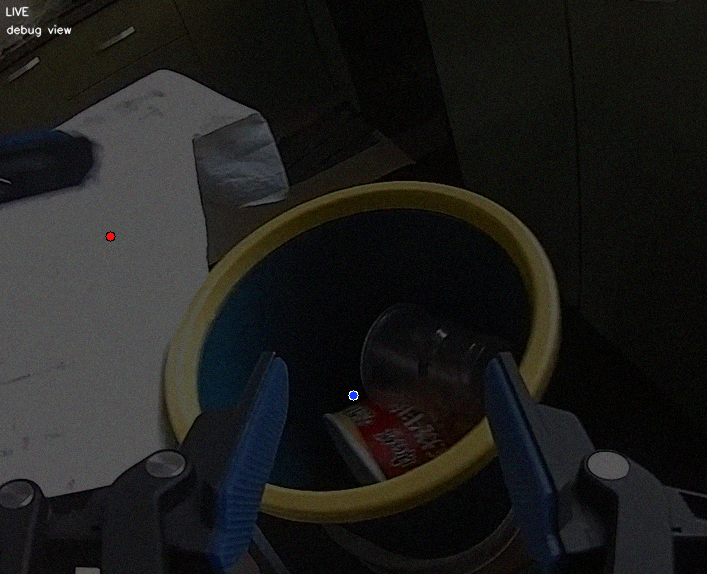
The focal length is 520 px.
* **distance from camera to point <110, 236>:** 34.2 cm
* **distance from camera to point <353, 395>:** 43.6 cm
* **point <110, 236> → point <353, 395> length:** 23.5 cm
